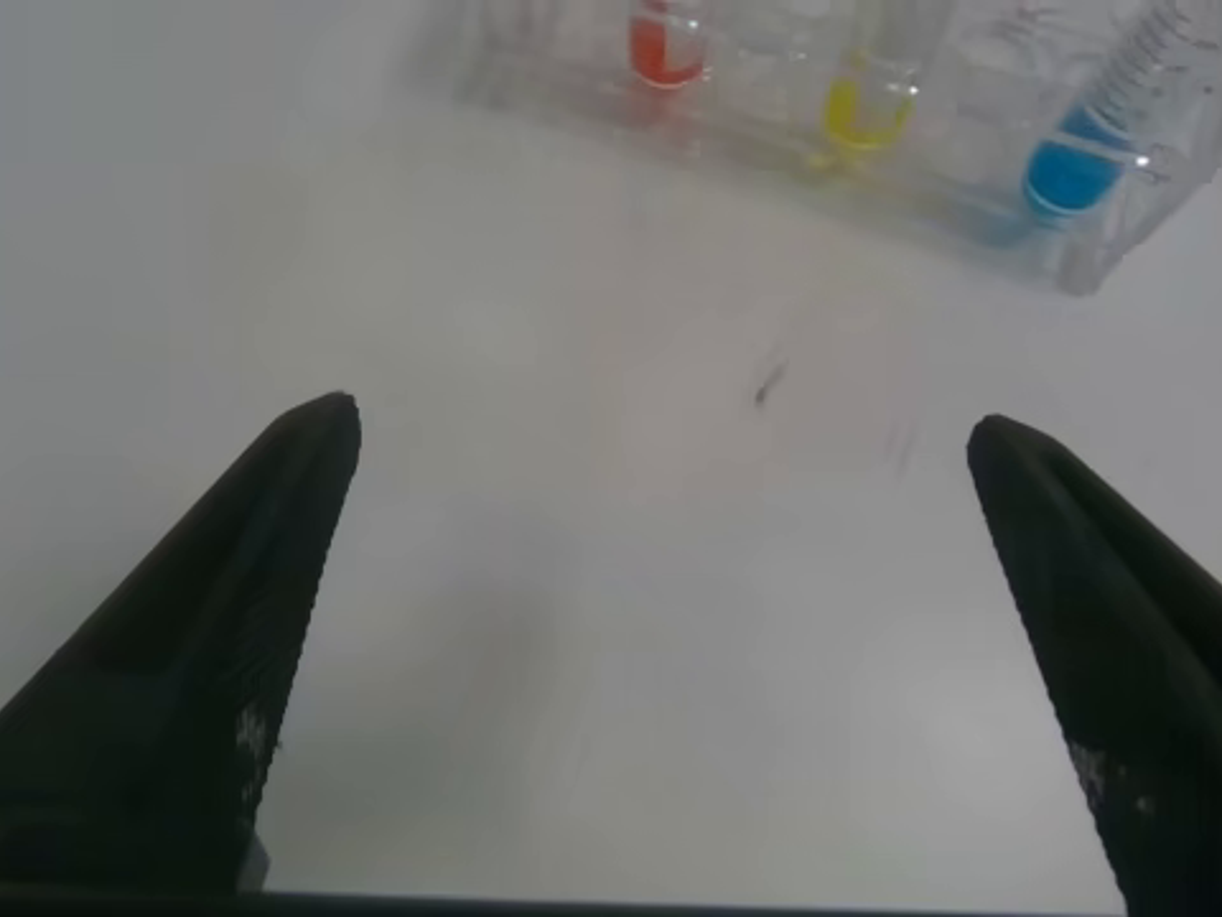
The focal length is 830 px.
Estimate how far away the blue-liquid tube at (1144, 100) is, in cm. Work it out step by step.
Physical size ≈ 2.6 cm
Edges: (1100, 67), (1171, 120)
Apparent size = √((1171 − 1100)² + (120 − 67)²) = 89 px
Depth = focal length × physical size / apparent size = 830 × 2.6 / 89 = 24.2 cm
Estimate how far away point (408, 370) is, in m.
0.301
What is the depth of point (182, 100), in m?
0.337
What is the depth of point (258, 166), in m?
0.327
